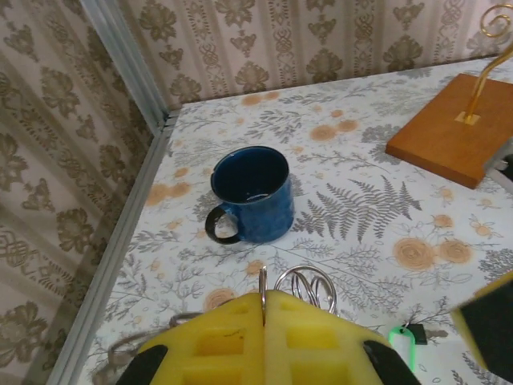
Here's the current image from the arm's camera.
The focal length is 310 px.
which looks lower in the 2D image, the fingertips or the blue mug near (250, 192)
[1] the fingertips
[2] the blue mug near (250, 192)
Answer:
[1]
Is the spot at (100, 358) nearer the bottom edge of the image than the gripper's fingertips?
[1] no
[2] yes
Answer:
[2]
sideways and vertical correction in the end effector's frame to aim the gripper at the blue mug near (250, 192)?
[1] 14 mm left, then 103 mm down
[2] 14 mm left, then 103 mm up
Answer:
[1]
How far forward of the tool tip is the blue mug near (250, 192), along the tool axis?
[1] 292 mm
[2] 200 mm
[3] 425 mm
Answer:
[1]
